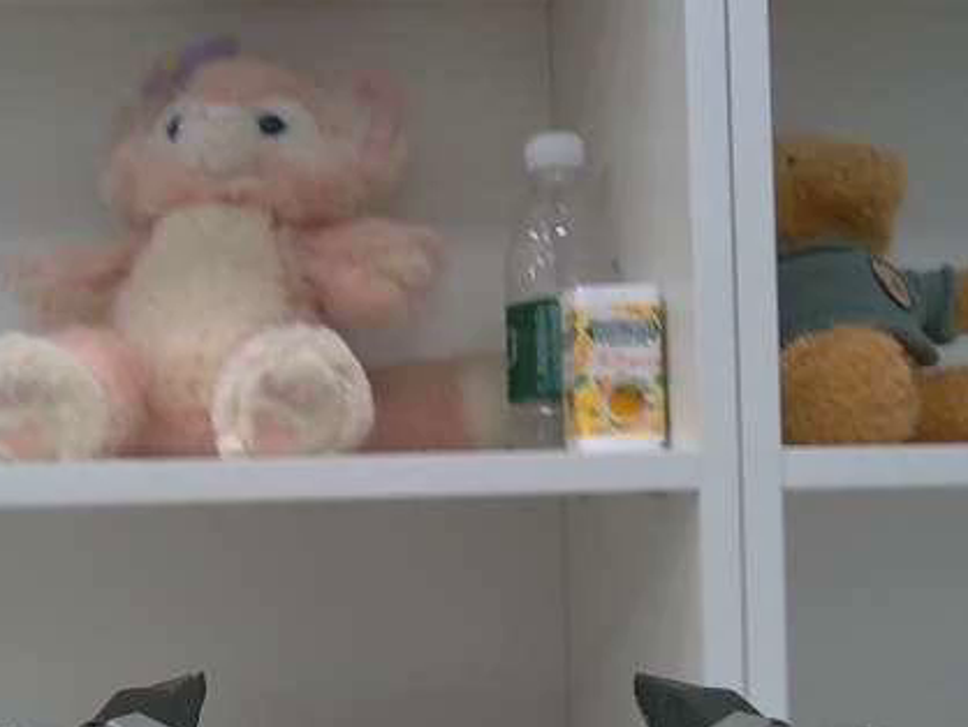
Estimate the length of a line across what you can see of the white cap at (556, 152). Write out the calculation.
True span ≈ 3.2 cm
Edges: (526, 152), (584, 152)
Span in pixels = 584 - 526 = 58 px
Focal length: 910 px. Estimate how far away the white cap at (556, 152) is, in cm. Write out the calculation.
Distance from the camera = focal length * true span / span in pixels = 910 * 3.2 / 58 = 50.2 cm
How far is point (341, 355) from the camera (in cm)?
40.7
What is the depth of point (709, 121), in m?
0.400
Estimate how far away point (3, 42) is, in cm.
61.3
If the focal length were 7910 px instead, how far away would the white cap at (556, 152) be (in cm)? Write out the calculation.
Distance from the camera = focal length * true span / span in pixels = 7910 * 3.2 / 58 = 436.4 cm
